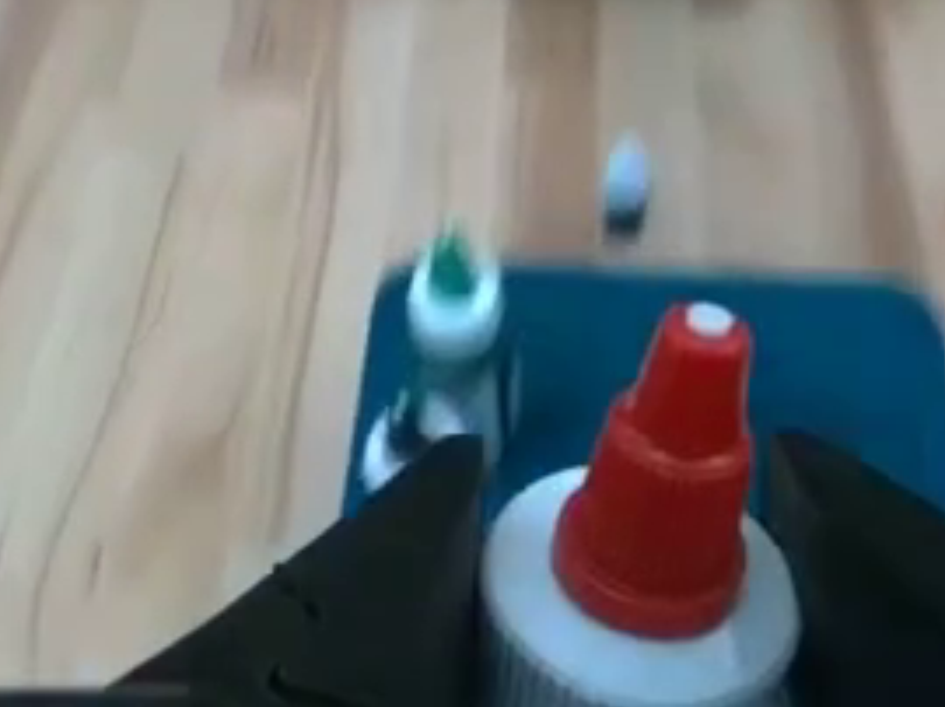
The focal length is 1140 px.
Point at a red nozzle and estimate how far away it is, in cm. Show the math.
Pixel: (652, 512)
Opposite edges: (594, 463), (747, 476)
Apparent span = √((747 − 594)² + (476 − 463)²) = 154 px
True span ≈ 1.2 cm
Depth = focal length × true span / apparent span = 1140 × 1.2 / 154 = 8.9 cm
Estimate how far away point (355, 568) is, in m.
0.08
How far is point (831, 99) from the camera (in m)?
0.51
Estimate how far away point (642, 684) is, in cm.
8.6
